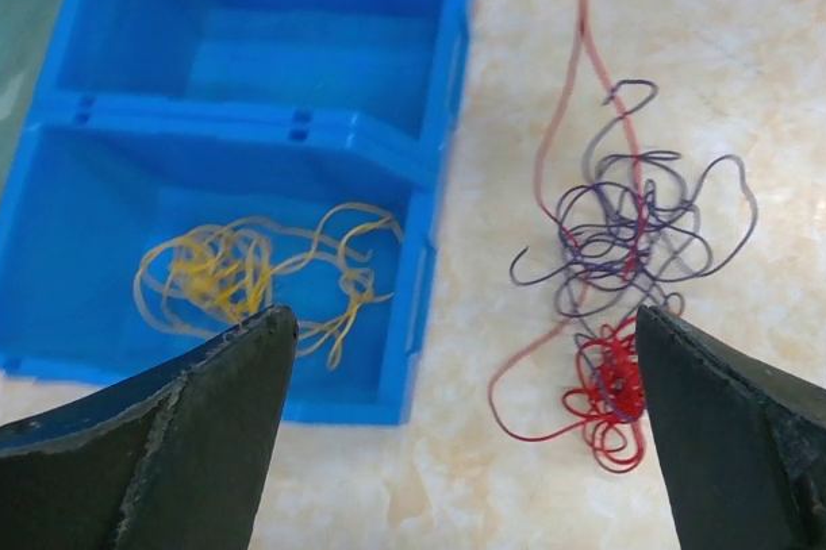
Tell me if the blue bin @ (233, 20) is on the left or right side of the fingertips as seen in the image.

Left

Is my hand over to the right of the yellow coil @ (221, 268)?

Yes

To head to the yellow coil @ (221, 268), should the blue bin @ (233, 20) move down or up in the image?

Down

